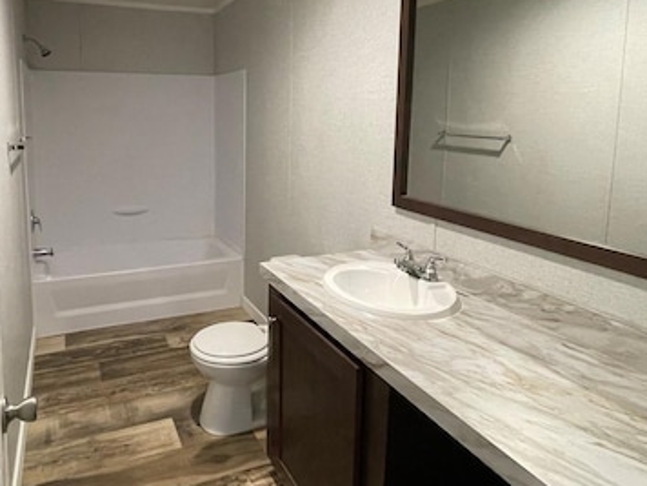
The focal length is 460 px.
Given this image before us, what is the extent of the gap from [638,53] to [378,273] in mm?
1003

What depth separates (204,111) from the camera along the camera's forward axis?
12.2ft

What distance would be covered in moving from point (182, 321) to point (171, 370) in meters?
0.63

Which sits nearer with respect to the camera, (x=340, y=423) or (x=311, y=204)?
(x=340, y=423)

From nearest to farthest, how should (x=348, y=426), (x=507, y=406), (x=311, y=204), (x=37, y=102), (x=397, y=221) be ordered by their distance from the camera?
(x=507, y=406), (x=348, y=426), (x=397, y=221), (x=311, y=204), (x=37, y=102)

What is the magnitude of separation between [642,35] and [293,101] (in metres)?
1.64

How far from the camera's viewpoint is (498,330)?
4.69 ft

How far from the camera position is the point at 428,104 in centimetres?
177

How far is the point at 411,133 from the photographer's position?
1.84 m

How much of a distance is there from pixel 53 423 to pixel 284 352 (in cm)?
132

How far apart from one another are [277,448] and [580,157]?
57.8 inches

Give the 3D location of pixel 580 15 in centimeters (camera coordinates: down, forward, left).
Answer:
(-64, 133, -70)

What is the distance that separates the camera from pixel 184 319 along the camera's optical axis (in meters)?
3.34

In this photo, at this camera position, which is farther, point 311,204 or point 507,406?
point 311,204

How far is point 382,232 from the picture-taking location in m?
2.05

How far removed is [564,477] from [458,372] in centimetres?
30

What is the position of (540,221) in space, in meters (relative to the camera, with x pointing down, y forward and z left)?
(-0.08, 1.49, -0.61)

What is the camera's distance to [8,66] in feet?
5.65

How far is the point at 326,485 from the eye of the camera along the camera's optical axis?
5.21 feet

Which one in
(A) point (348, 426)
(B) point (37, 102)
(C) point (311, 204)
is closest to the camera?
(A) point (348, 426)

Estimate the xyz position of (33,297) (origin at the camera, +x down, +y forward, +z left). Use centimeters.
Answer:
(35, 280, 187)

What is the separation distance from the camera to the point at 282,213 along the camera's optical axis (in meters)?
2.82

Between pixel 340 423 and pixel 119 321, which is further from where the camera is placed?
pixel 119 321
